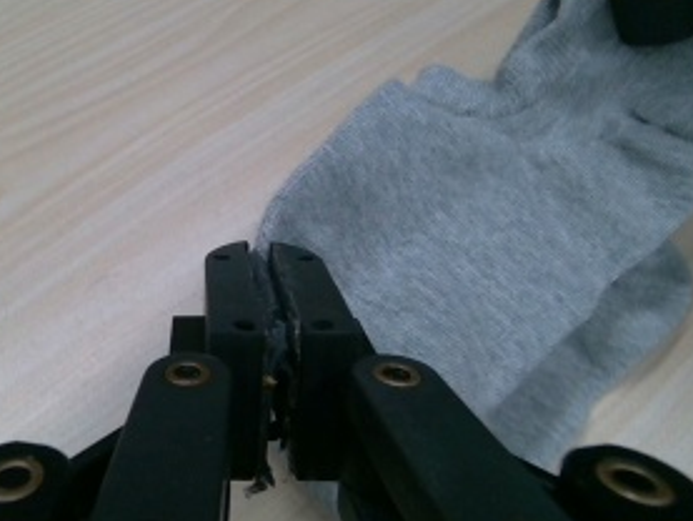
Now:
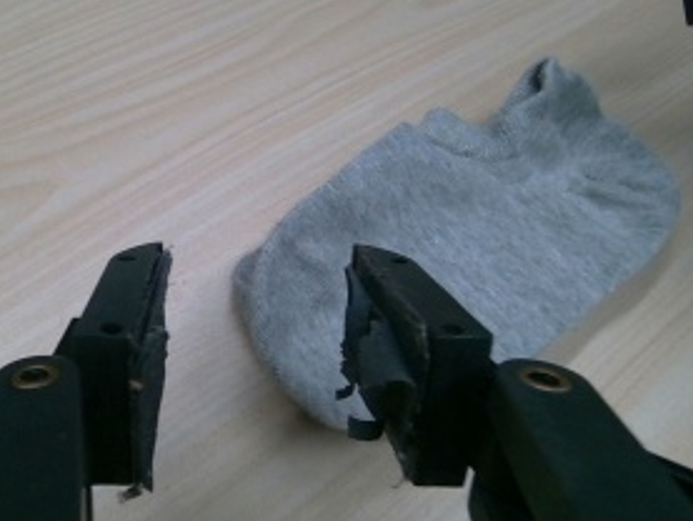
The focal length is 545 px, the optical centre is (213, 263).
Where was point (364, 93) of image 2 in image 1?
[295, 80]
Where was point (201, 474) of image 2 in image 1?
hidden
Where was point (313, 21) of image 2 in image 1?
[251, 12]
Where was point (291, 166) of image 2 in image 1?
[222, 157]
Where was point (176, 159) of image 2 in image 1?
[114, 158]
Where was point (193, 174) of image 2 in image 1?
[130, 171]
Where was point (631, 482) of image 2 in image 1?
on the gripper
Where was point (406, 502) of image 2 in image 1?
hidden
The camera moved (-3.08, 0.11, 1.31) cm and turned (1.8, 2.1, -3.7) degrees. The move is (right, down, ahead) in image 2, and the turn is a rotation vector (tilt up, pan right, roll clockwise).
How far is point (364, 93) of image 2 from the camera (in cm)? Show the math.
Same point in image 1: (295, 80)
Lens distortion: small
Corrected for the turn = (295, 80) rotated by (-1.8, -2.1, 3.7) degrees = (285, 105)
Shift in x = 285 − 364 = -79 px
Pixels from centre = 285 − 213 = 72 px
Depth = (focal length × move right − pixels from centre × move ahead) / shift = (545 × (-3.08) − 72 × 1.31) / (-79) = (-1678.6 − 94.32) / (-79) = -1772.92 / (-79) = 22.4 cm
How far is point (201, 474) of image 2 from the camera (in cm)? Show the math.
Same point in image 1: hidden, so can't triangulate
Depth by eye ≈ 14.0 cm
